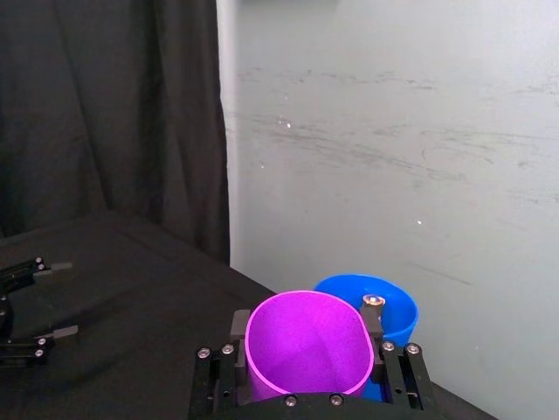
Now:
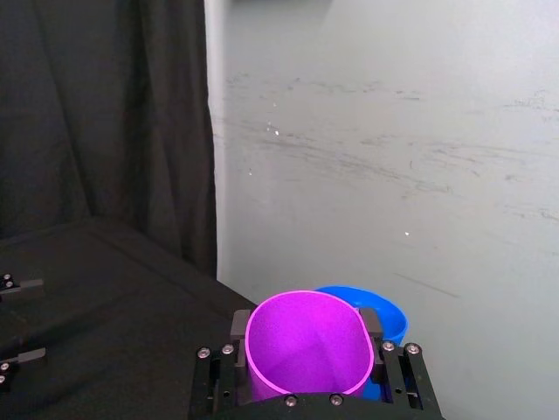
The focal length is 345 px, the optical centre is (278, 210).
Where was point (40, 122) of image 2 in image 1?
[60, 118]
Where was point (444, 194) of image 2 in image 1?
[456, 182]
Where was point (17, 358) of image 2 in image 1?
[52, 334]
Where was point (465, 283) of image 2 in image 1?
[479, 270]
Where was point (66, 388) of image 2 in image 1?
[95, 368]
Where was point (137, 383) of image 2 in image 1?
[162, 363]
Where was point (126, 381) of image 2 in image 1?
[151, 361]
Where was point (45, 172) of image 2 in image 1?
[65, 167]
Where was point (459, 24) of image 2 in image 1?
[471, 12]
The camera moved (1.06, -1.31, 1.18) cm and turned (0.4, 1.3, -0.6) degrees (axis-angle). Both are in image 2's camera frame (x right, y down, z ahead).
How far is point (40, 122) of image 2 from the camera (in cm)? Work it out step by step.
Same point in image 1: (60, 118)
Lens distortion: small
Without the rotation = (60, 118) rotated by (-0.4, -1.3, 0.6) degrees = (50, 117)
Shift in x = 50 - 40 = 10 px
Pixels from centre = 50 - 278 = -228 px
Depth = (focal length × move right - pixels from centre × move ahead) / shift = (345 × 1.06 - (-228) × 1.18) / 10 = (365.7 - (-269.04)) / 10 = 634.74 / 10 = 63.5 cm
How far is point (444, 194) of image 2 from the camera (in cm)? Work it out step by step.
Same point in image 1: (456, 182)
Lens distortion: small
Without the rotation = (456, 182) rotated by (-0.4, -1.3, 0.6) degrees = (446, 187)
Shift in y = 187 - 194 = -7 px, too small to triangulate
Estimated depth ≈ 56.7 cm
